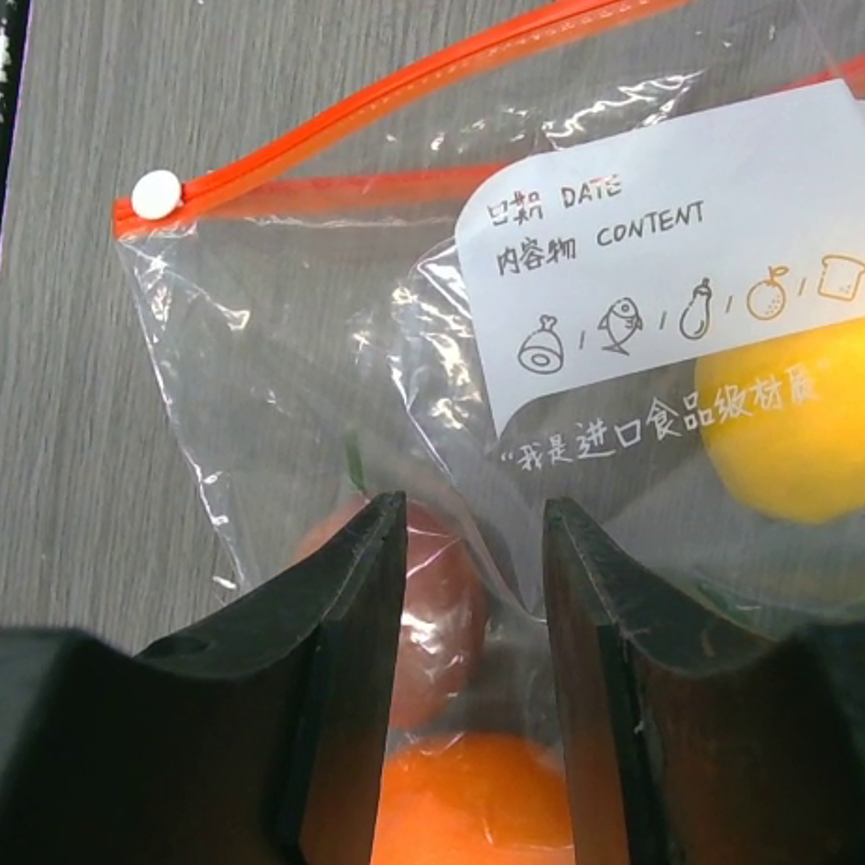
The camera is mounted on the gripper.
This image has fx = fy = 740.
**Question:** How much lateral travel brings the tool tip in line with the yellow fruit? (in cm) Tell me briefly.
**Answer:** 8.7cm to the right, roughly.

**Question:** Is the gap between the fingertips and the red apple smaller than 17cm?
**Answer:** yes

**Question:** If we only count the gripper's forward direction, how far is the yellow fruit from the fingertips? (in cm) Tell me briefly.
**Answer:** Around 3.3cm to go.

